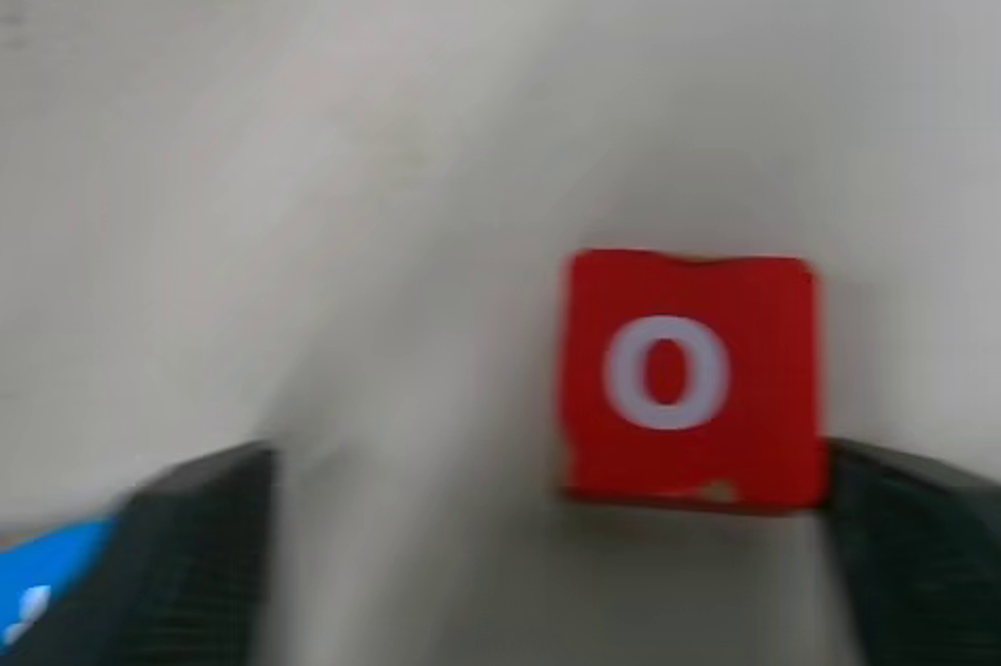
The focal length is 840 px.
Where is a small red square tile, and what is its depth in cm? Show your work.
Location: (688, 362)
Endpoints: (559, 374), (819, 388)
Size in pixels = sqrt((819 - 559)**2 + (388 - 374)**2) = 260 px
True size ~ 3.0 cm
Distance = focal length * true size / size in pixels = 840 * 3.0 / 260 = 9.7 cm
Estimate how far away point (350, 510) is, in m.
0.107
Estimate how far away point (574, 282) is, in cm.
10.2
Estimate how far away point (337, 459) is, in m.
0.109
